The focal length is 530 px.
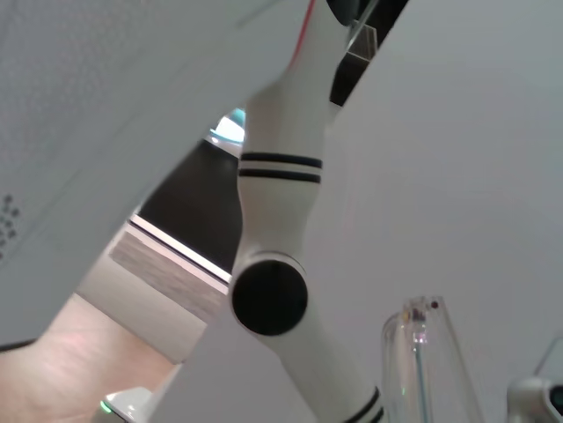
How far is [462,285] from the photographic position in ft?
2.291

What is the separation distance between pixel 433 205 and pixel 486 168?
88 mm

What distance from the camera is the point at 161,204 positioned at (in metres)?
3.751

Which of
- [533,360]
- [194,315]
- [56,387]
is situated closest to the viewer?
[533,360]

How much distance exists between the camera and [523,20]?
2.516ft

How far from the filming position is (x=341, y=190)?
749 mm

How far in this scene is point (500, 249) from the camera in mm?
700

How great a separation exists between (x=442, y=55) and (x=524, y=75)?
0.114m

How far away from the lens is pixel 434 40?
2.549 feet

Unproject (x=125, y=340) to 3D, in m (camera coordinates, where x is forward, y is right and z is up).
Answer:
(2.567, -0.776, -0.611)

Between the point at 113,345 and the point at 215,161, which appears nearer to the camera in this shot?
the point at 113,345

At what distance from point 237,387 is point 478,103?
511 mm

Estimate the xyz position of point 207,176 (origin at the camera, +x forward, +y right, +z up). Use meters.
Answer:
(3.631, -0.548, 0.247)

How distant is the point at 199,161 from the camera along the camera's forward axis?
3.673 meters

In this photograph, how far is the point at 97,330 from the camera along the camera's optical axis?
8.219 feet

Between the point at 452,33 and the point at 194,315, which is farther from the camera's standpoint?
the point at 194,315

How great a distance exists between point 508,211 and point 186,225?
3.087m

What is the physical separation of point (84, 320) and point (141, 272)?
827mm

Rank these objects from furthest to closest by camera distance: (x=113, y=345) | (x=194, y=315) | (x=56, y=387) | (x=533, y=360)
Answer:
(x=194, y=315)
(x=113, y=345)
(x=56, y=387)
(x=533, y=360)

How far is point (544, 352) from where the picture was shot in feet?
2.202

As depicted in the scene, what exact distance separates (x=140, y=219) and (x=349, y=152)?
3238 mm

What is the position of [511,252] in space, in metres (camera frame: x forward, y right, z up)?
(0.697, 0.291, -0.051)
